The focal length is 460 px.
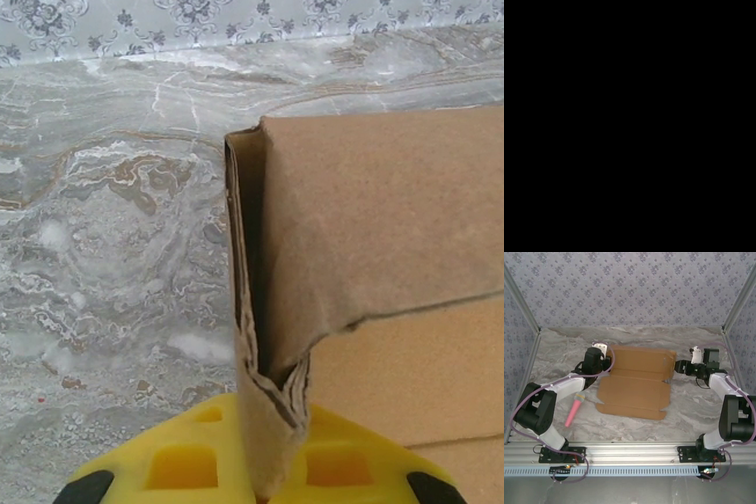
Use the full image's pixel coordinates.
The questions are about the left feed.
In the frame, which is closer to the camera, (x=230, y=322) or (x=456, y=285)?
(x=456, y=285)

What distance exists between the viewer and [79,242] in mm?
261

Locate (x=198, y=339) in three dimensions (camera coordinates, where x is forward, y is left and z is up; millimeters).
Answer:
(235, 28, -45)

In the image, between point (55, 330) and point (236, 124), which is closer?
point (55, 330)

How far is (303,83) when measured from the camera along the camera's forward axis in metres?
0.357

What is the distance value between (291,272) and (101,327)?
17.9 cm

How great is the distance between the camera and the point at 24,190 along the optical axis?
279 mm

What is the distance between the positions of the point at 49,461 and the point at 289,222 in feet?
0.584

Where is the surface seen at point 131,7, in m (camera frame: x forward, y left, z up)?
(0.356, 0.095, 0.192)

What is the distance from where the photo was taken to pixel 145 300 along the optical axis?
0.802 ft

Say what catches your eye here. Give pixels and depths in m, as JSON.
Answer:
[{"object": "paper box", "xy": [432, 208], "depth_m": 0.080}]

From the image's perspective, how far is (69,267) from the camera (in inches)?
9.92

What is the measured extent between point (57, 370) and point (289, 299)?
0.594 ft

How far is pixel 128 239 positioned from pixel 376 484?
0.227 meters

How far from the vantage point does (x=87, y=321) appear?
0.235m

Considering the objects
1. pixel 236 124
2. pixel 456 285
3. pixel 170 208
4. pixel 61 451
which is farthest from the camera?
pixel 236 124

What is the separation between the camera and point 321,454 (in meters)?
0.070

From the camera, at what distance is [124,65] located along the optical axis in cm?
35.3
